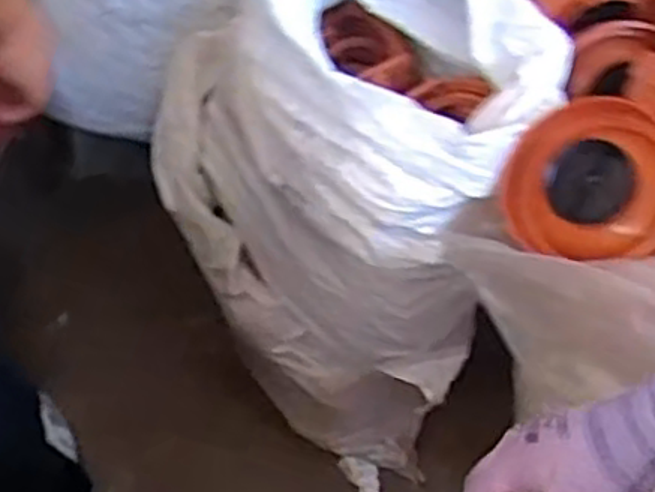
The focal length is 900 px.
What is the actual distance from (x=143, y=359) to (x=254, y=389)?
166 millimetres

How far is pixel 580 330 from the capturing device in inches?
28.72

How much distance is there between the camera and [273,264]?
1.059 meters

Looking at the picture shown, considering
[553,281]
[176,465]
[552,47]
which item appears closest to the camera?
[553,281]

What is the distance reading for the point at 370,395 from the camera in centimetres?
113.9

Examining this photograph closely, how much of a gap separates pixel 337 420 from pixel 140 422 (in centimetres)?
27.3

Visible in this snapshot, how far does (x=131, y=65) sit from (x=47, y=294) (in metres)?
0.376

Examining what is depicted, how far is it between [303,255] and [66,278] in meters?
0.509

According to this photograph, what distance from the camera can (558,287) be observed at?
0.721 m

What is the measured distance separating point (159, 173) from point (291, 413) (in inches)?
14.72

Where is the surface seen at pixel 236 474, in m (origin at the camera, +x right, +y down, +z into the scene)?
(-0.127, 0.310, 1.234)

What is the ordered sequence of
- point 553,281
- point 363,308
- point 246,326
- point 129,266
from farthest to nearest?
point 129,266
point 246,326
point 363,308
point 553,281

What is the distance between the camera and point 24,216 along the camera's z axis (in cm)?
130.8

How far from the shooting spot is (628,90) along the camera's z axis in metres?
0.763

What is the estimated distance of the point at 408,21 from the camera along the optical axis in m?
0.990

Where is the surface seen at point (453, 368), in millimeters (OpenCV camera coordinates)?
(151, 149, 1129)

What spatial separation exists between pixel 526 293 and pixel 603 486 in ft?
0.928

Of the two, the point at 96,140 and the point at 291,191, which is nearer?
the point at 291,191

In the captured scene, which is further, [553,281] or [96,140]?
[96,140]

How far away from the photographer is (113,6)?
108.0cm

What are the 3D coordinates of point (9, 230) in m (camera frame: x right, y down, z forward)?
(-0.470, -0.023, 1.298)

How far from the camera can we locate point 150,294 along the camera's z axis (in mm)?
1346

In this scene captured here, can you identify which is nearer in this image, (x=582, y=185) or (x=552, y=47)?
(x=582, y=185)
